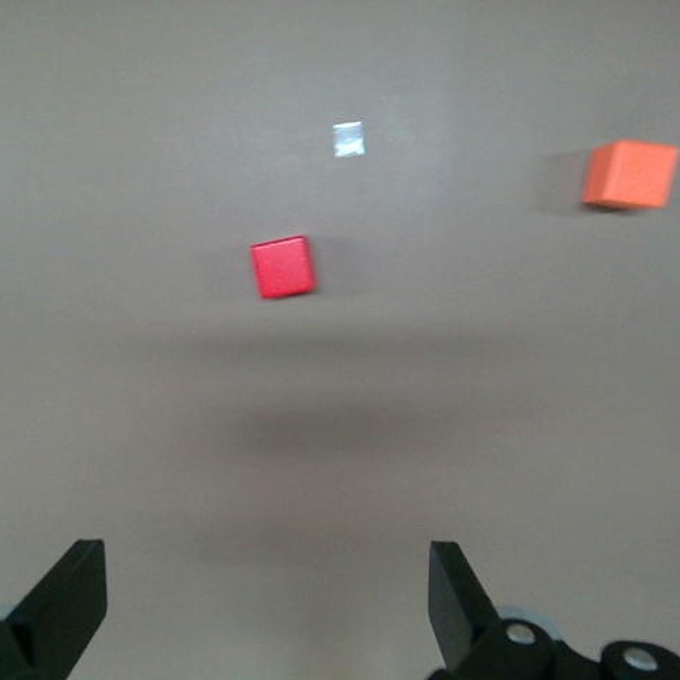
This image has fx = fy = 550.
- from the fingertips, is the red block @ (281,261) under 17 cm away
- Nope
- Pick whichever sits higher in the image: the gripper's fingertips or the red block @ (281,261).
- The red block @ (281,261)
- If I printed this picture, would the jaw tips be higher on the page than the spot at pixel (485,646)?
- Yep
